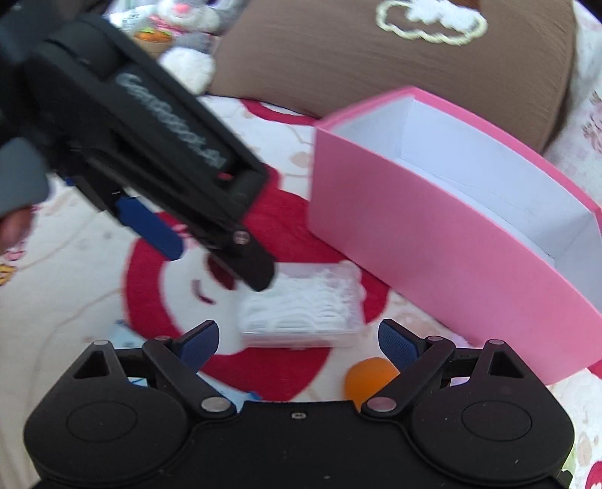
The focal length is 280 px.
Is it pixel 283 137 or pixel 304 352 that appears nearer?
pixel 304 352

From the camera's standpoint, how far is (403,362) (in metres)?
0.102

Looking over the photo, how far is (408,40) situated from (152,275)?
0.401 meters

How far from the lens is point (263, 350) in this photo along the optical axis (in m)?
0.199

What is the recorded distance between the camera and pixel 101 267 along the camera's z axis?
0.729 ft

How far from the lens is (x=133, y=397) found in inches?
2.08

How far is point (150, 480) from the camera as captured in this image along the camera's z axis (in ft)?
0.109

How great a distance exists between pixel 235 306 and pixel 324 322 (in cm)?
7.2

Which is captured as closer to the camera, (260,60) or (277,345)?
(277,345)

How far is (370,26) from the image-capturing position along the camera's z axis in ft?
0.908

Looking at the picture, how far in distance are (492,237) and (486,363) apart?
0.328ft

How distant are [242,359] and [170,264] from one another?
0.109m

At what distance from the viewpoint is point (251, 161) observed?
0.207ft

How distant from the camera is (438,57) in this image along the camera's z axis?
242 mm

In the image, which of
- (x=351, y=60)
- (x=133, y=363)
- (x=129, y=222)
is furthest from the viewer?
(x=351, y=60)

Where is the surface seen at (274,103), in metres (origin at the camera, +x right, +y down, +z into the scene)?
(-0.040, -0.275, 0.435)

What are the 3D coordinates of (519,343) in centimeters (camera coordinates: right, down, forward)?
(17.1, 6.4, 15.8)

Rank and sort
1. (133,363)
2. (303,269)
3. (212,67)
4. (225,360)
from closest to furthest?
(133,363) → (225,360) → (303,269) → (212,67)

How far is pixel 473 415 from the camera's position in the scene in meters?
0.046

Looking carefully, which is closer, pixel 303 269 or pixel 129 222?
pixel 129 222

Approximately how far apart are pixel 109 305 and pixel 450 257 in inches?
10.61

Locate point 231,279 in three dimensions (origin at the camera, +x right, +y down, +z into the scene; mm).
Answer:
(-55, 16, 230)

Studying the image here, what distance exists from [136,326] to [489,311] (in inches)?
10.67
